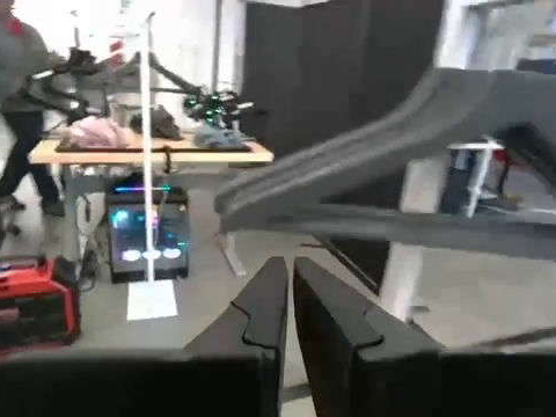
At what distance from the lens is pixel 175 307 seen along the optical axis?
1.94 metres

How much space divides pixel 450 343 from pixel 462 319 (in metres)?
0.25

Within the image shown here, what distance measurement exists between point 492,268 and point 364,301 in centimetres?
291.6

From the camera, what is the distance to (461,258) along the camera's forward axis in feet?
8.80

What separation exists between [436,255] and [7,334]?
2.57 metres

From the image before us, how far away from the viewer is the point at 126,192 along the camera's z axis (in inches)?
78.71

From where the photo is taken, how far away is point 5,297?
1430 millimetres

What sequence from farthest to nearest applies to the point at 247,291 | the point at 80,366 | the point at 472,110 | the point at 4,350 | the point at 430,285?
the point at 430,285 > the point at 4,350 > the point at 472,110 > the point at 247,291 > the point at 80,366

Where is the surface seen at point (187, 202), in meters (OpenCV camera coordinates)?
(-0.519, -0.036, 2.113)

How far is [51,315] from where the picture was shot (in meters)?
1.51

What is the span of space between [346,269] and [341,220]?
2190mm

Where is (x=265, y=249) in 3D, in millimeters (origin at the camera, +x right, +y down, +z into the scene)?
(-88, 285, 2606)

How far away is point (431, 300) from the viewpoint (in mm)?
2199

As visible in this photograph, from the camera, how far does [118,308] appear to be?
1.89 metres

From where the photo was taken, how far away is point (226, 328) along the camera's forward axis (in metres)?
0.06

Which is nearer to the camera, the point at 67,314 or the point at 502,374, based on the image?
the point at 502,374

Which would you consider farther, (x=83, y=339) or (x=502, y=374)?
(x=83, y=339)
